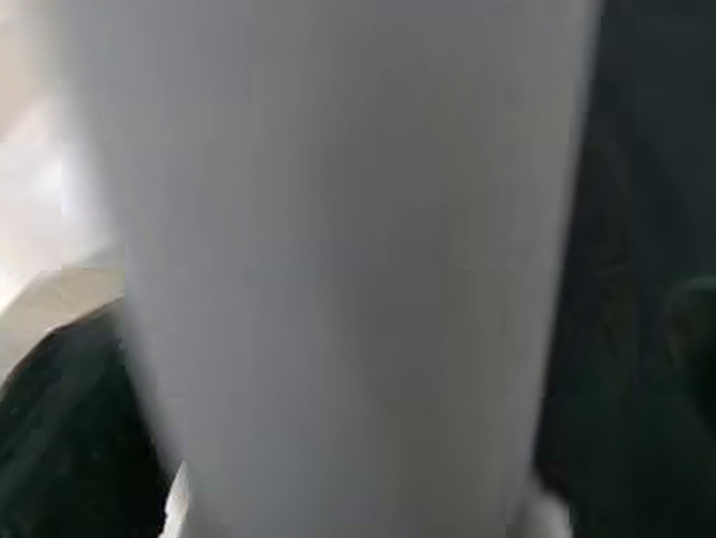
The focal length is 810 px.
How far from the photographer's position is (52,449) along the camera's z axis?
65mm

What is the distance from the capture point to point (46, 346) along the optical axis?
0.077 meters

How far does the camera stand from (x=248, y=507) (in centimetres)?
6.9

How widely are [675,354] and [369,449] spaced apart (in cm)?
5.1

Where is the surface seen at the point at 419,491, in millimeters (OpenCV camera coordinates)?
(5, 17, 62)

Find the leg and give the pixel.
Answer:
[340, 159]

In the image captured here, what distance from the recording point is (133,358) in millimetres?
72

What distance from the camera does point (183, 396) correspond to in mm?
68

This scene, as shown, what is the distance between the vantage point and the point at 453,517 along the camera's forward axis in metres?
0.064

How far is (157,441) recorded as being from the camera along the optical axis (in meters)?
0.075

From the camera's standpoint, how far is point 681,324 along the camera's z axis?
9.6 cm

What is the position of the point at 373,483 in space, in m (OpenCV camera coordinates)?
(0.001, 0.016, 0.062)
